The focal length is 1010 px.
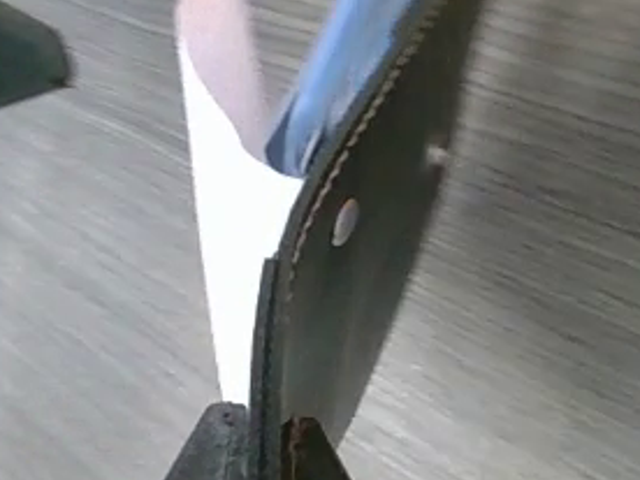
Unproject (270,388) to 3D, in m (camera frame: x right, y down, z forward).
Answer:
(-0.006, 0.017, 0.112)

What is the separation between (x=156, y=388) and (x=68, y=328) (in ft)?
0.182

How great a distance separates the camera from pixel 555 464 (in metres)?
0.233

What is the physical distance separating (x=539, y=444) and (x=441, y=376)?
0.102 ft

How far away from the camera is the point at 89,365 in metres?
0.361

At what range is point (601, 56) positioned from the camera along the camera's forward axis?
22.8 centimetres

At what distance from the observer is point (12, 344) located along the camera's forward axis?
396 mm

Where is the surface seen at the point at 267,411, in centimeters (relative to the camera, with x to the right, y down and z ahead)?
(-0.6, 2.0, 11.3)

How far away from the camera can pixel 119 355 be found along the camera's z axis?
0.348 metres

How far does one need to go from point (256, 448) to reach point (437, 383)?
0.483 feet

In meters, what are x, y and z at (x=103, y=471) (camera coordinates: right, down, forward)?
(-0.079, 0.084, 0.355)

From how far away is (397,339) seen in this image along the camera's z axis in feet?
0.868

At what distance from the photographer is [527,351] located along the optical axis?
23.9 centimetres

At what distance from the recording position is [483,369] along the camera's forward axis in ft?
0.811

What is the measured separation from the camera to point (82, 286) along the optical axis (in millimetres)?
364
